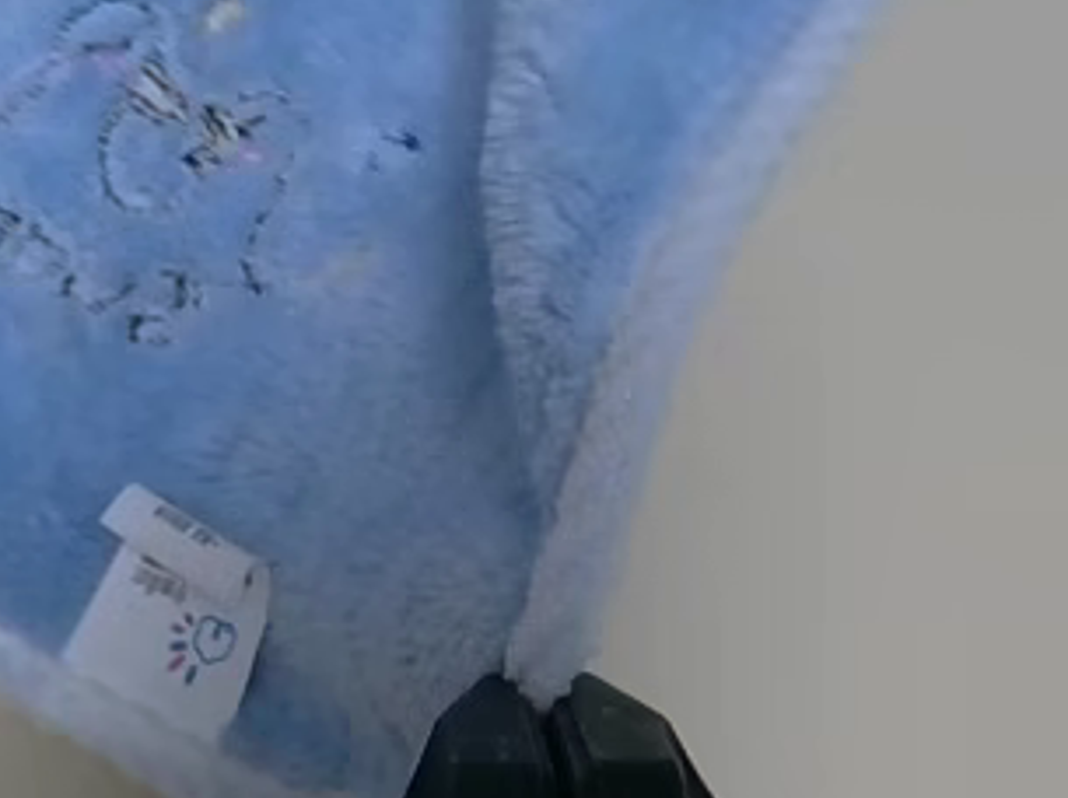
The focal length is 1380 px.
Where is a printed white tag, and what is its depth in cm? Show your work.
Location: (176, 617)
Edges: (122, 699), (213, 536)
Size in pixels = sqrt((213 - 122)**2 + (699 - 536)**2) = 187 px
True size ~ 2.0 cm
Depth = focal length * true size / size in pixels = 1380 * 2.0 / 187 = 14.8 cm
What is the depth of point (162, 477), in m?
0.154
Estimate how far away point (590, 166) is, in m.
0.148
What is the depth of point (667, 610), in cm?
17.7
